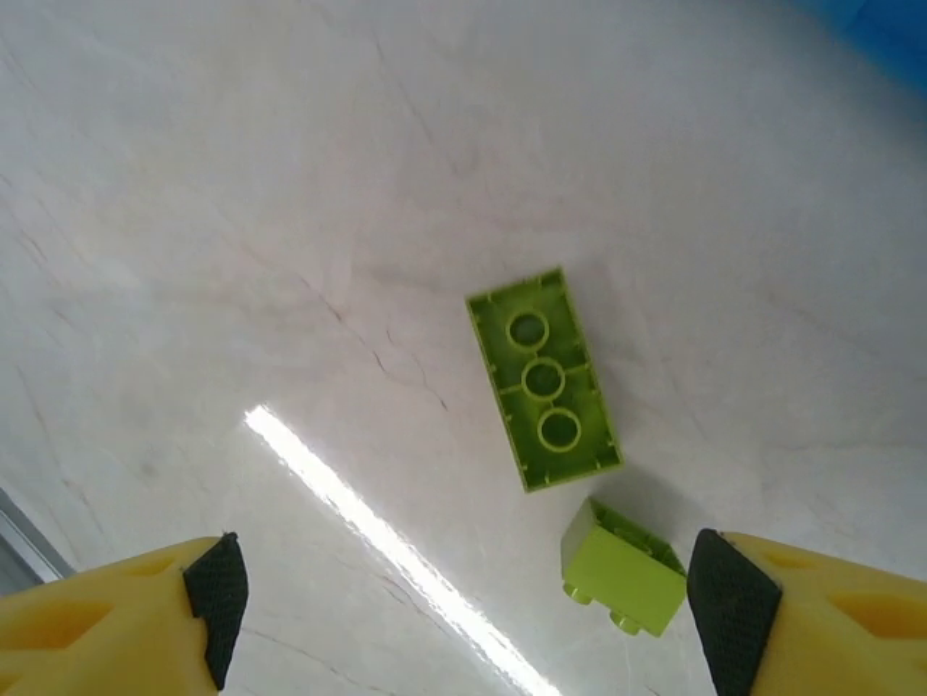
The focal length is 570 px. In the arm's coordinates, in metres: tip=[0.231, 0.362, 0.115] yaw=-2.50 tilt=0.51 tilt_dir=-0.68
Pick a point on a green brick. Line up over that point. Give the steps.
Green brick: pixel (536, 355)
Going straight down, the gripper lands at: (506, 460)
Error right in the image ≈ 0.011 m
Error up in the image ≈ 0.036 m
Image right, in the arm's axes = (cos(yaw), sin(yaw)) = (cos(-2.50), sin(-2.50)) = (-0.801, -0.598)
Image up, in the arm's axes = (-sin(yaw), cos(yaw)) = (0.598, -0.801)
Move = error right · image right + error up · image up = 0.011 · (-0.801, -0.598) + 0.036 · (0.598, -0.801) = (0.013, -0.035) m
New position = tip + move = (0.231, 0.362) + (0.013, -0.035) = (0.244, 0.327) m
Distance to move = √(0.013² + (-0.035)²) = 0.037 m
Lined up before the move (within 0.02 m)? 0.037 ≥ 0.02, so no
